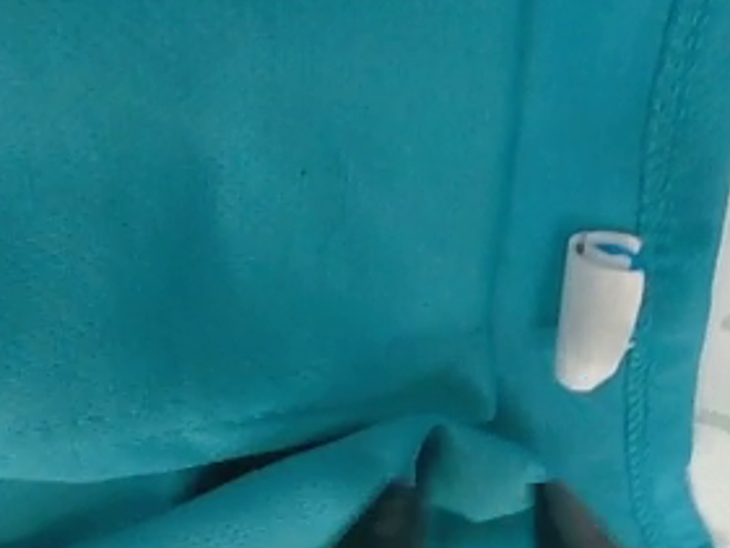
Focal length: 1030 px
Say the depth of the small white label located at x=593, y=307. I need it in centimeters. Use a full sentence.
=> The photo places the small white label located at x=593, y=307 at a depth of 16.5 centimetres.
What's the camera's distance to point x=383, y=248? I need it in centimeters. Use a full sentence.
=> Point x=383, y=248 sits 16.2 centimetres from the camera.
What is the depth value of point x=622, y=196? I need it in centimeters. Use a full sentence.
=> Relative to the camera, point x=622, y=196 sits at a depth of 15.7 centimetres.
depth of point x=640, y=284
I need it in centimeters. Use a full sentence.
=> From the lens, point x=640, y=284 is about 16.3 centimetres away.
